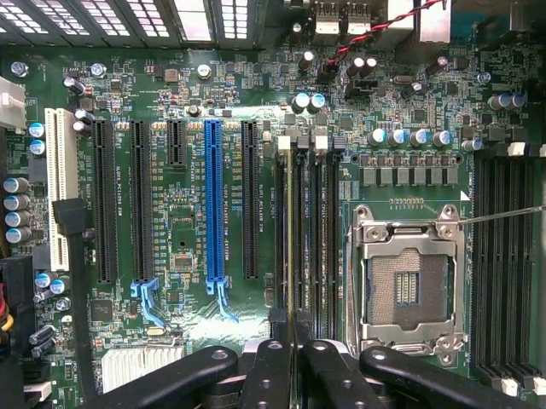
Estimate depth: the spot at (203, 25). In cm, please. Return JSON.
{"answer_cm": 16.8}
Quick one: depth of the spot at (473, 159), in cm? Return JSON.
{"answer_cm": 20.8}
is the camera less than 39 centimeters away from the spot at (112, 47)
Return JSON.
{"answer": true}
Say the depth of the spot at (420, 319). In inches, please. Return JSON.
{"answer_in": 8.1}
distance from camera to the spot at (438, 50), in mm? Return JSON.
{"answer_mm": 185}
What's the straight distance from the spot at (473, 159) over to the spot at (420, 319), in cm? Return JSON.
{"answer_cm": 10.5}
